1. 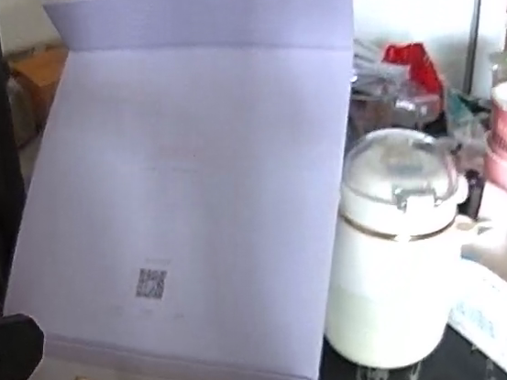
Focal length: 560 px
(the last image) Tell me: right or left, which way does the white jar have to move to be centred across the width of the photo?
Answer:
Left.
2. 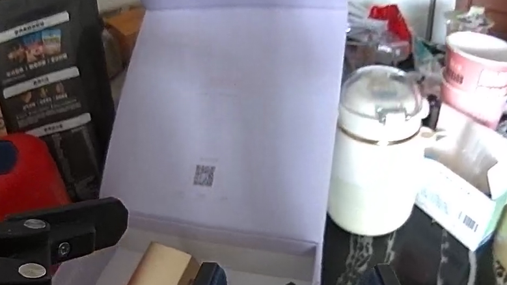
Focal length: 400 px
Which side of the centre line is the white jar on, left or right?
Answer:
Right.
